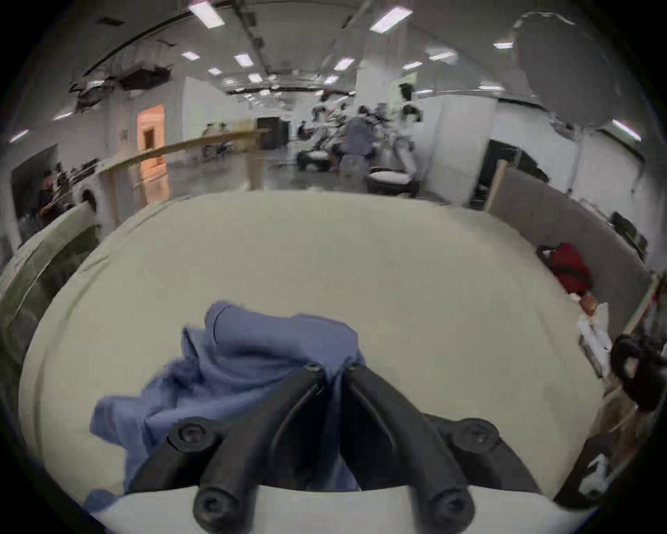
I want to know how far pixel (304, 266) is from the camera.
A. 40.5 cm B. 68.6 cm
A
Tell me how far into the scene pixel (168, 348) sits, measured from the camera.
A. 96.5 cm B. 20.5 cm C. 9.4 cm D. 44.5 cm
B
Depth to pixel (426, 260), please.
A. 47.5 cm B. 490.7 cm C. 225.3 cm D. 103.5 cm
A
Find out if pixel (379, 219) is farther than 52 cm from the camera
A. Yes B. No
A
